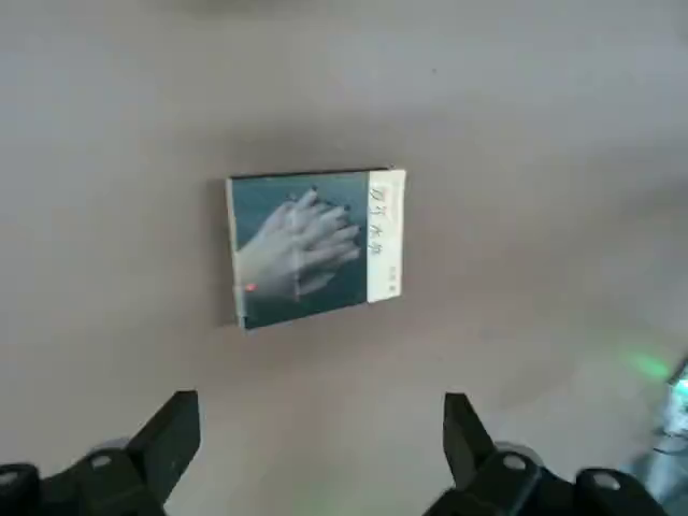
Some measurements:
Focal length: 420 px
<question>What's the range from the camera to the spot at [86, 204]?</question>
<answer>15.1 in.</answer>
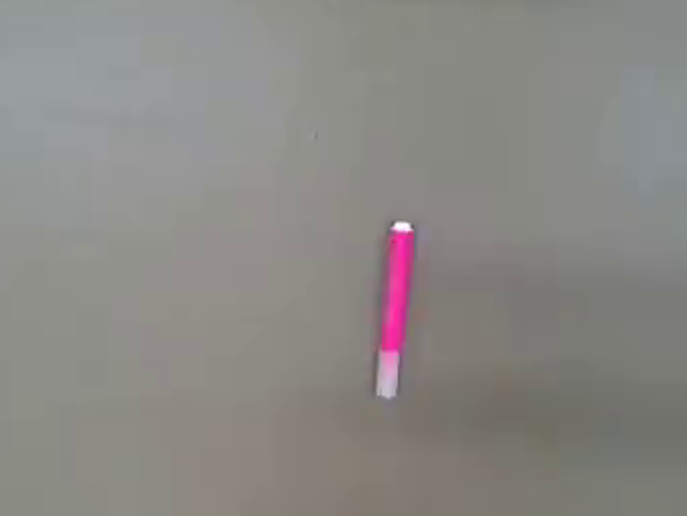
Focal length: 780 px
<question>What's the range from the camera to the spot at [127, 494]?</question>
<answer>23.9 in.</answer>
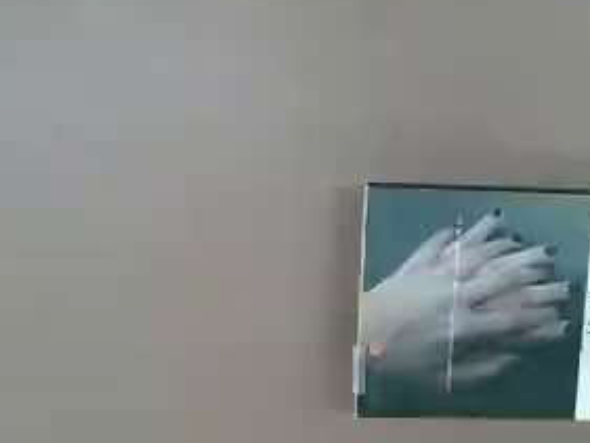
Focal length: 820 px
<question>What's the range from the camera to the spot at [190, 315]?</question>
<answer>23.7 in.</answer>
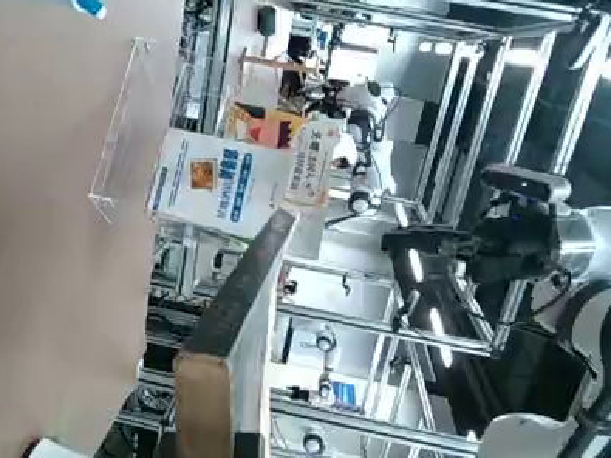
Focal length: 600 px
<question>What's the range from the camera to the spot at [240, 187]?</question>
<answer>43.0 in.</answer>
